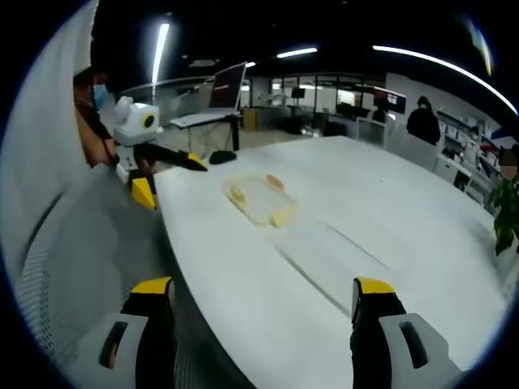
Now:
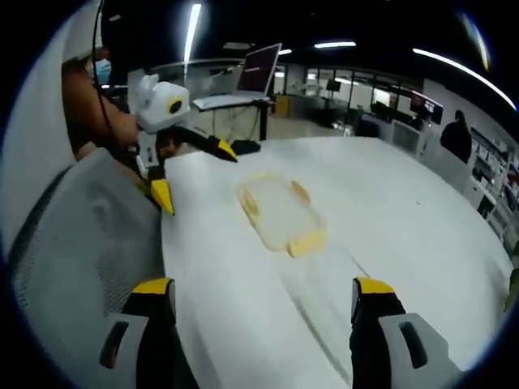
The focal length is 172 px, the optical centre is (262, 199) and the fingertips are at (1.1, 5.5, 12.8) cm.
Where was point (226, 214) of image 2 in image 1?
[217, 205]
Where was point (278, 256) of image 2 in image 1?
[264, 229]
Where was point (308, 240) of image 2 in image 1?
[287, 214]
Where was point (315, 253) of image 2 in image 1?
[294, 223]
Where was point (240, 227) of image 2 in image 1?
[228, 214]
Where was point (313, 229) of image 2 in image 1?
[290, 207]
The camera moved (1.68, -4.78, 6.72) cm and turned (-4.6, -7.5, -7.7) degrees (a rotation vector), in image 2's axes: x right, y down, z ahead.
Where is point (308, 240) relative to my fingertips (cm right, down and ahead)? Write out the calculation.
Same point in image 1: (287, 214)
Lens distortion: small
Without the rotation = (287, 214) rotated by (4.6, 7.5, 7.7) degrees = (309, 205)
Disparity in y = 205 - 240 = -35 px
Pixels from centre = 205 - 199 = 6 px
Depth = (focal length * move down - pixels from centre * move ahead) / disparity = (172 * (-4.78) - 6 * 6.72) / (-35) = (-822.16 - 40.32) / (-35) = -862.48 / (-35) = 24.6 cm
Right of the camera ≈ 7.0 cm
Down from the camera ≈ 6.1 cm
Offset = (right, down, depth) - fingertips = (7.0, 6.1, 24.6) - (1.1, 5.5, 12.8) = (5.9, 0.6, 11.8) cm
Would closing now pinch that exact spot? no
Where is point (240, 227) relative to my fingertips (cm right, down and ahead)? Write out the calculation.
Same point in image 1: (228, 214)
Lens distortion: small
Without the rotation = (228, 214) rotated by (4.6, 7.5, 7.7) degrees = (250, 197)
Disparity in y = 197 - 227 = -30 px
Pixels from centre = 197 - 199 = -2 px
Depth = (focal length * move down - pixels from centre * move ahead) / disparity = (172 * (-4.78) - (-2) * 6.72) / (-30) = (-822.16 - (-13.44)) / (-30) = -808.72 / (-30) = 27.0 cm
Right of the camera = (x - centre x) * depth / focal length = (240 - 262) * 27.0 / 172 = -3.5 cm
Down from the camera = (y - centre y) * depth / focal length = (227 - 199) * 27.0 / 172 = 4.4 cm
Offset = (right, down, depth) - fingertips = (-3.5, 4.4, 27.0) - (1.1, 5.5, 12.8) = (-4.6, -1.1, 14.2) cm
Would closing now pinch that exact spot? no
